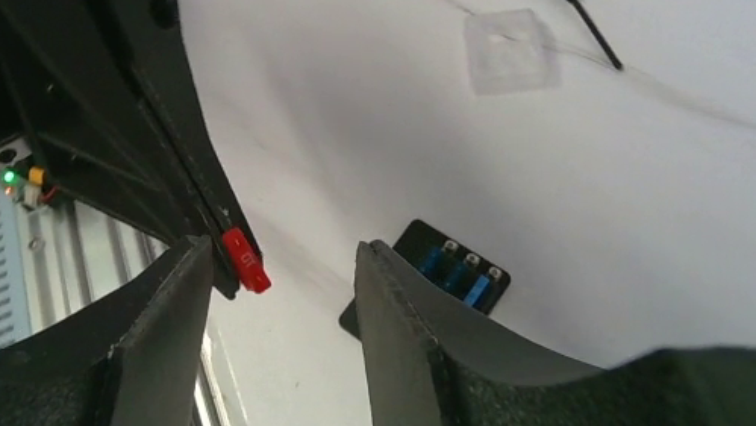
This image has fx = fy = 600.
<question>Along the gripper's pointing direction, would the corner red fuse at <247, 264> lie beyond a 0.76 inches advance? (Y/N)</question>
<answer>N</answer>
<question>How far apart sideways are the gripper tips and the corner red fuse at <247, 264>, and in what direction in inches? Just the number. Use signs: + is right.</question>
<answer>-0.3</answer>
